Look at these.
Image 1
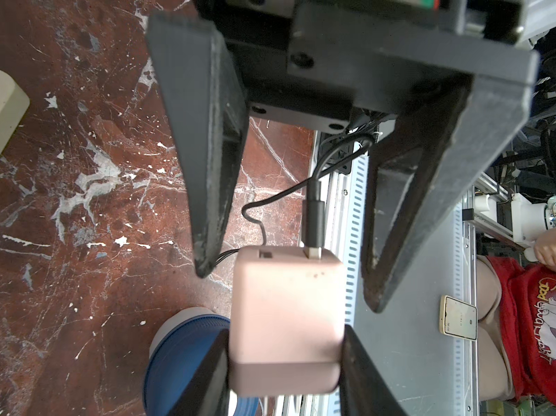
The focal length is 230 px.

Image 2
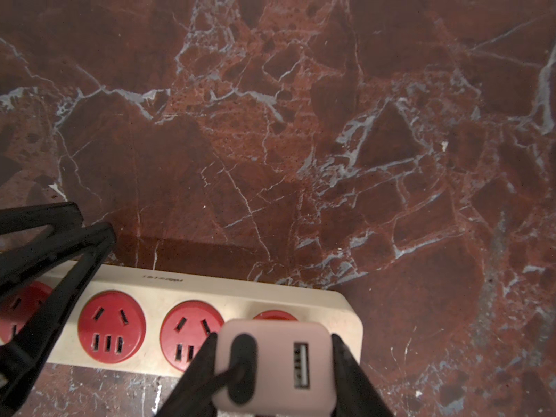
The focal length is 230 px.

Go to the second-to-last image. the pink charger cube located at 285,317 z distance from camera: 80 mm
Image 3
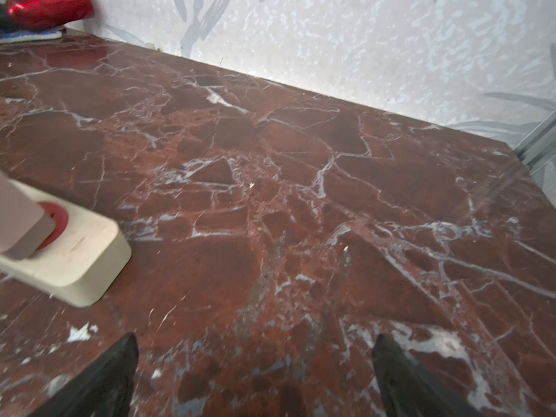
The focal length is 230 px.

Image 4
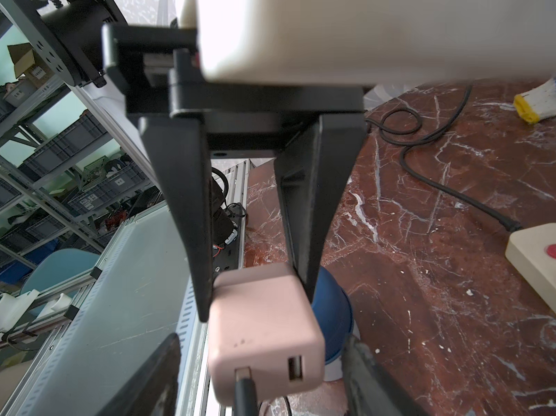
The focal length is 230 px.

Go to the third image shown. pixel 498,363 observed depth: 175 mm
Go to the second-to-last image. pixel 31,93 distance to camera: 253 mm
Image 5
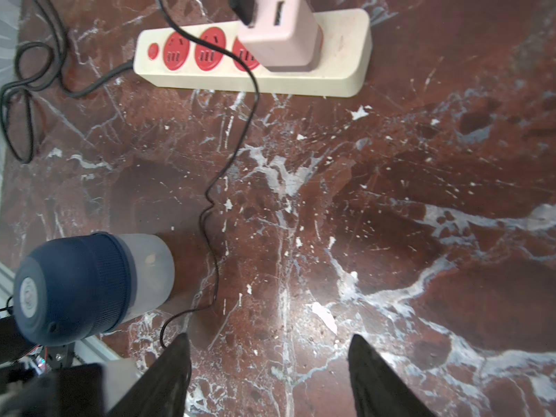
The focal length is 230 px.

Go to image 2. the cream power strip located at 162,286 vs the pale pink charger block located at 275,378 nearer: The pale pink charger block
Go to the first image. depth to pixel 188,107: 69 mm
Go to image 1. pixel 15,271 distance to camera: 206 mm
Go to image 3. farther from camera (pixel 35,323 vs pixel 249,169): Pixel 249,169
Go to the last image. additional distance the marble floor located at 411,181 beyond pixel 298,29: 40 mm
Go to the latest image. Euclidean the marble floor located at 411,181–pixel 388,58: 90 mm
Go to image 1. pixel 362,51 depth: 64 mm
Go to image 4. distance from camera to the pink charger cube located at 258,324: 84 mm
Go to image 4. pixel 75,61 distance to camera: 251 mm
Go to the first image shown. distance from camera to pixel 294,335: 80 mm
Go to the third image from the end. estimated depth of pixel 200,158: 241 mm
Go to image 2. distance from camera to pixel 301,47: 159 mm
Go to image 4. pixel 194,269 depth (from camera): 90 mm
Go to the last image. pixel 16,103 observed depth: 448 mm
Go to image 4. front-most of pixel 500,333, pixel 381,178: Pixel 500,333
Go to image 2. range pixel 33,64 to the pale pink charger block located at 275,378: 230 mm
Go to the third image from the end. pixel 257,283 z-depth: 171 mm
